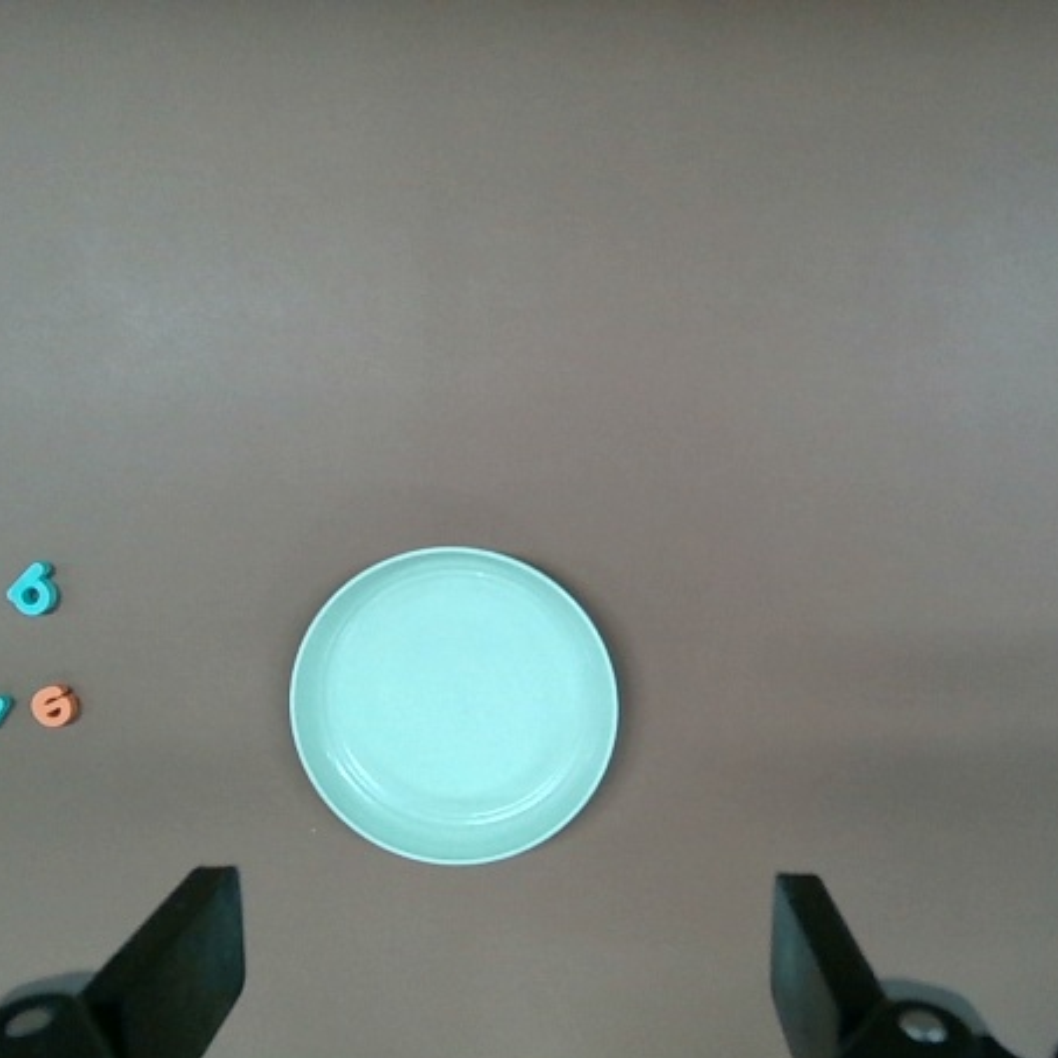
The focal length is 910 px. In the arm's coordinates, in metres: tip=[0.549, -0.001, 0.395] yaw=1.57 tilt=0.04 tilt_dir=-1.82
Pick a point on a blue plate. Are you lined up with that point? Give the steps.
Blue plate: pixel (454, 687)
Going straight down, the gripper lands at: (576, 592)
Gap right in the picture ~ -0.077 m
Gap up in the picture ~ -0.058 m
Picture right, in the arm's axes = (cos(yaw), sin(yaw)) = (cos(1.57), sin(1.57)) = (0.001, 1.000)
Picture up, in the arm's axes = (-sin(yaw), cos(yaw)) = (-1.000, 0.001)
Move = gap right * picture right + gap up * picture up = -0.077 * (0.001, 1.000) + (-0.058) * (-1.000, 0.001) = (0.058, -0.077) m
Target = tip + move = (0.549, -0.001) + (0.058, -0.077) = (0.607, -0.078) m
Distance to move = sqrt(0.058**2 + (-0.077)**2) = 0.096 m
Lined up (within 0.02 m)? 0.096 >= 0.02, so no
